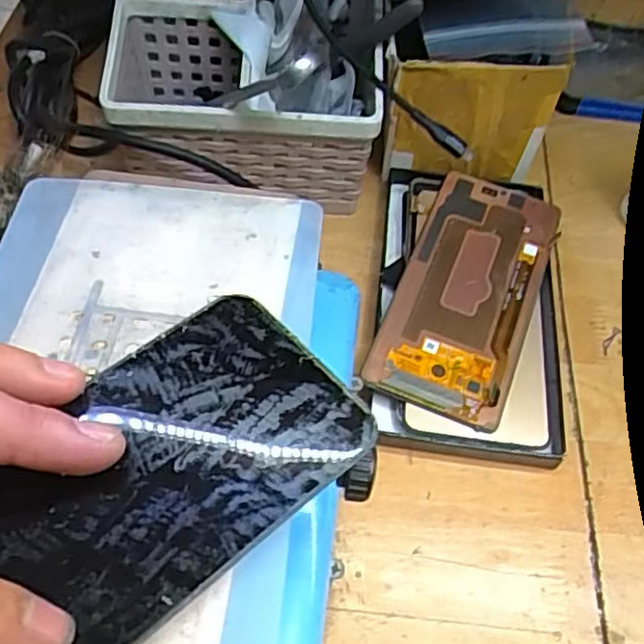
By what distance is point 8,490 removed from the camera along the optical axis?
18.0 cm

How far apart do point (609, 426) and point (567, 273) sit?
95 mm

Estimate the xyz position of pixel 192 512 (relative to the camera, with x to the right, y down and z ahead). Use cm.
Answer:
(-3.4, 4.9, 17.9)

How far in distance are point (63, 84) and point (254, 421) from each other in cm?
37.4

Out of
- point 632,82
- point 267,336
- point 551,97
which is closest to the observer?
point 267,336

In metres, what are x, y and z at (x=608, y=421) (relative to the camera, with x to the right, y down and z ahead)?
(0.146, 0.051, 0.350)

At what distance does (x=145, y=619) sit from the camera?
165 mm

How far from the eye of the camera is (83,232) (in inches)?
9.21

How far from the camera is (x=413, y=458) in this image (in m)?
0.337

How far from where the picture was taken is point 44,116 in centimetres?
41.8

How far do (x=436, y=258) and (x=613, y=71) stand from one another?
0.217 metres

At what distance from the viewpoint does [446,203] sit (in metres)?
0.398

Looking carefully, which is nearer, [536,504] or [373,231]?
[536,504]

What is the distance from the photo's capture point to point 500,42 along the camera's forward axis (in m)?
0.352

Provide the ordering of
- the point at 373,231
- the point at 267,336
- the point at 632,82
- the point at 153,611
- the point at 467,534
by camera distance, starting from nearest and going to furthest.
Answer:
1. the point at 153,611
2. the point at 267,336
3. the point at 467,534
4. the point at 373,231
5. the point at 632,82

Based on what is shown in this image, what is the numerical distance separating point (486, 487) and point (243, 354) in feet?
0.581

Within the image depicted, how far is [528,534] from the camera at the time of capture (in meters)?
0.320

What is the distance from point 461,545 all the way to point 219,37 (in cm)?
30.2

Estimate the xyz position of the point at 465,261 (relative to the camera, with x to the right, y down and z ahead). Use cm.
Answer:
(7.8, -3.3, 37.8)

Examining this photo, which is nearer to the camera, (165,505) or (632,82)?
(165,505)

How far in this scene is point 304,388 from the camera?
19.8cm

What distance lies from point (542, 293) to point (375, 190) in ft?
0.401
